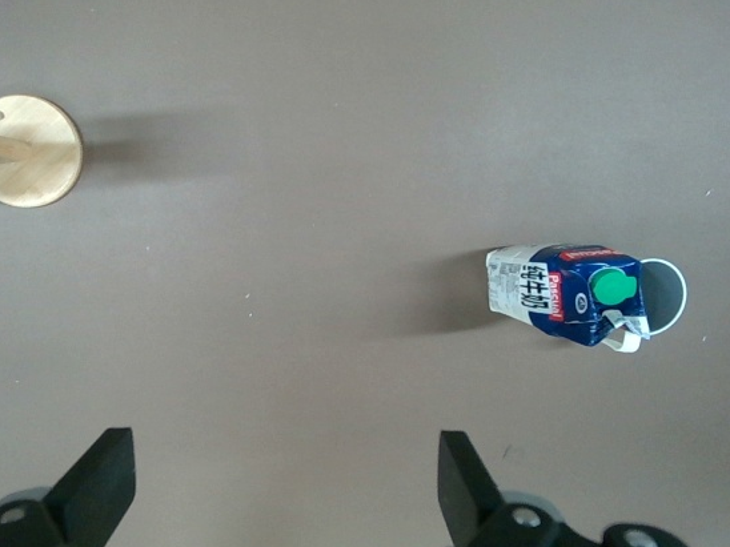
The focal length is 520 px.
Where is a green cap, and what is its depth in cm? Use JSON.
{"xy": [612, 286], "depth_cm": 44.0}
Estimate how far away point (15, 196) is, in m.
0.585
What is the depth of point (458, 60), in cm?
59.9
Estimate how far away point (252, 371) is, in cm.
63.3
